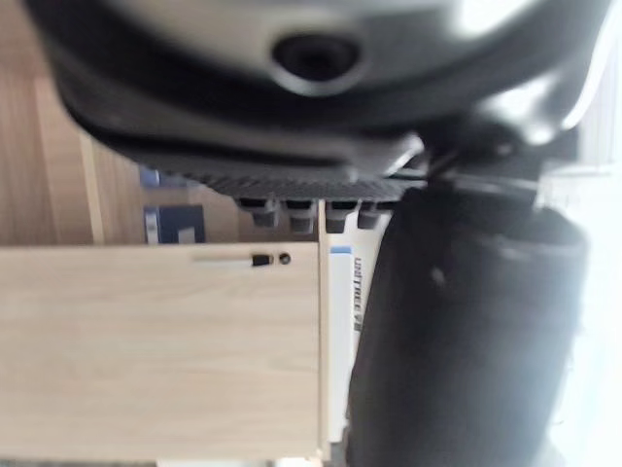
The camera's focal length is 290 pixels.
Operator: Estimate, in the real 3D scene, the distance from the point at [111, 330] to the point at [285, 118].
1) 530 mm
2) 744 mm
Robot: 1)
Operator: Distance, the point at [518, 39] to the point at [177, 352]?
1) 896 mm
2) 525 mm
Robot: 2)
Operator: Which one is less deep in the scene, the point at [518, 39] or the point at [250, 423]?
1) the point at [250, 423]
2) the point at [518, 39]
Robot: 2)
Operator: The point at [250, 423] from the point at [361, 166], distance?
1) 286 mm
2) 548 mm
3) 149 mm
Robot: 2)
